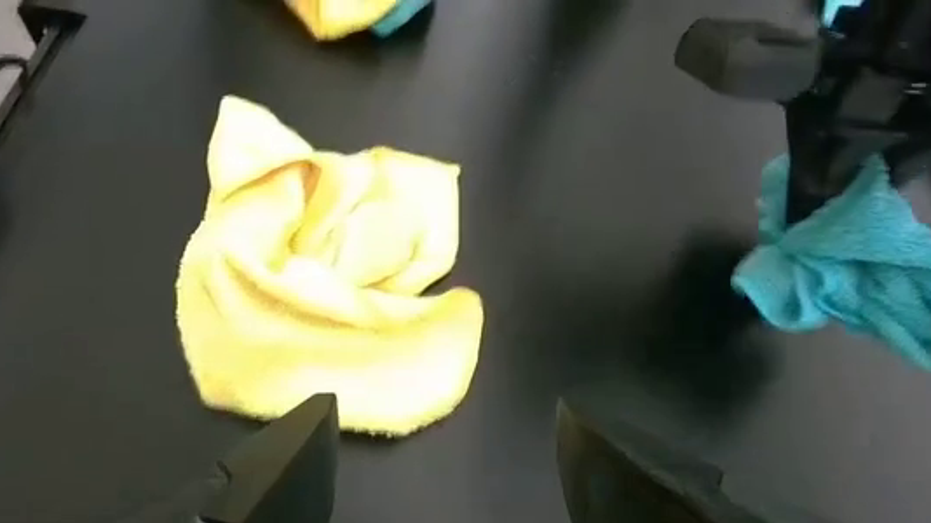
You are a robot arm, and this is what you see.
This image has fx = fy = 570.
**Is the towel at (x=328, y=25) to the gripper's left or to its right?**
left

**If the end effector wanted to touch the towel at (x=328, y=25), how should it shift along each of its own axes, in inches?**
left 2.2; up 4.1; forward 11.9

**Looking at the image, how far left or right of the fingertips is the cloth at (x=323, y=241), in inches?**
left 1.9

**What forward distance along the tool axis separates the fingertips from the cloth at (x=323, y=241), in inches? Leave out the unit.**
7.0

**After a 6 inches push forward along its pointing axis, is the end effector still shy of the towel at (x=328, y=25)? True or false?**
True

